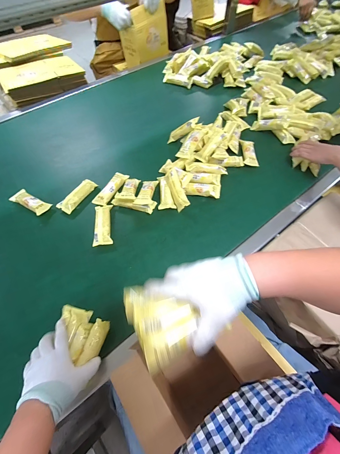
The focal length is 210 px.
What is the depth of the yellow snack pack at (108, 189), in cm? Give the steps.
Edge pixels: (123, 174), (97, 205)
Real span ≈ 13.1 cm
Span in pixels = √((123 − 97)² + (205 − 174)²) = 40 px
Depth = focal length × real span ÷ span in pixels = 210 × 13.1 ÷ 40 = 68.8 cm
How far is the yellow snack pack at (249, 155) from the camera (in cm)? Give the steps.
Edge pixels: (245, 140), (251, 166)
Real span ≈ 9.6 cm
Span in pixels = √((251 − 245)² + (166 − 140)²) = 27 px
Depth = focal length × real span ÷ span in pixels = 210 × 9.6 ÷ 27 = 74.7 cm
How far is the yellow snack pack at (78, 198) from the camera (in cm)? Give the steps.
Edge pixels: (91, 181), (62, 211)
Real span ≈ 13.4 cm
Span in pixels = √((91 − 62)² + (211 − 181)²) = 42 px
Depth = focal length × real span ÷ span in pixels = 210 × 13.4 ÷ 42 = 67.0 cm
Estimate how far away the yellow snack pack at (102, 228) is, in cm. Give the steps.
Edge pixels: (102, 206), (103, 245)
Real span ≈ 11.5 cm
Span in pixels = √((103 − 102)² + (245 − 206)²) = 39 px
Depth = focal length × real span ÷ span in pixels = 210 × 11.5 ÷ 39 = 61.9 cm
